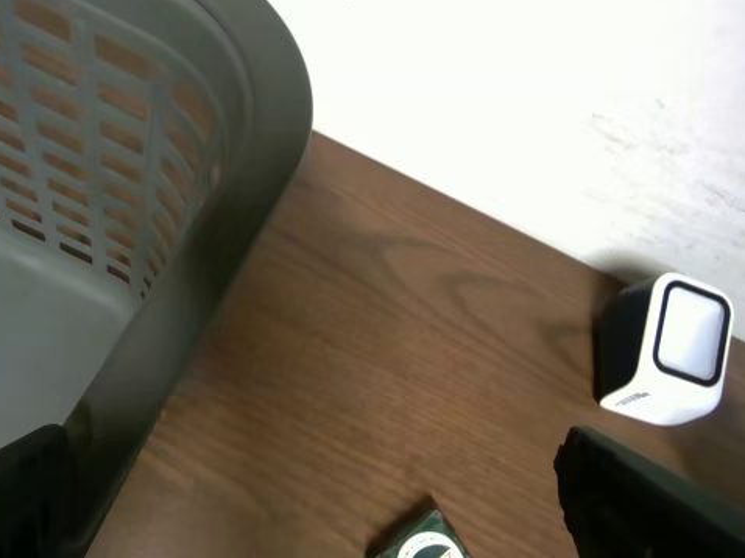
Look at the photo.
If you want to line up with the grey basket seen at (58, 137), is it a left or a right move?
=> left
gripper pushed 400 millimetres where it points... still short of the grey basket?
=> nope
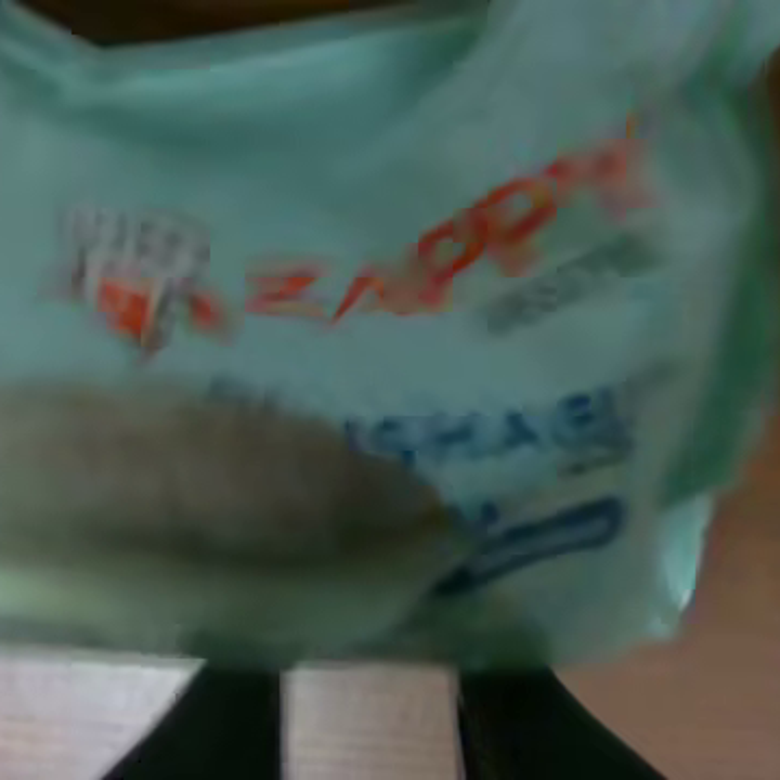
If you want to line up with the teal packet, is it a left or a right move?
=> left
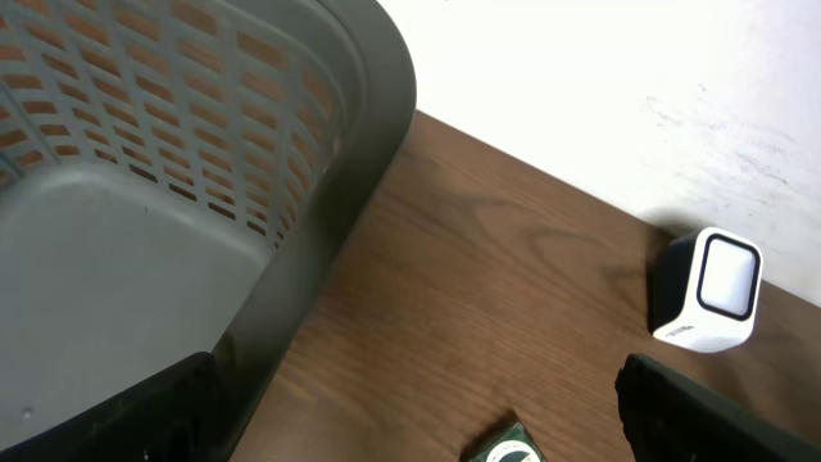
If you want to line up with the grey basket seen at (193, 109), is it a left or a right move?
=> left
